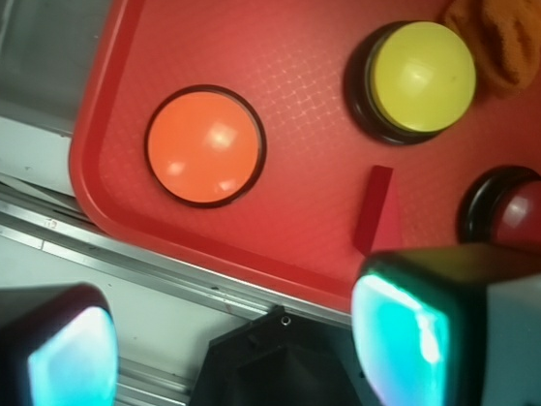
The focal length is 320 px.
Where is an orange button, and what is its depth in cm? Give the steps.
Location: (206, 140)
Endpoints: (205, 86), (205, 205)
Size in the image = 205 - 86 = 119 px
Physical size ≈ 7.6 cm
Depth = focal length × physical size / size in the image = 320 × 7.6 / 119 = 20.4 cm
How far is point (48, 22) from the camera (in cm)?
22.7
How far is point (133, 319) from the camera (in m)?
0.249
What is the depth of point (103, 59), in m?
0.208
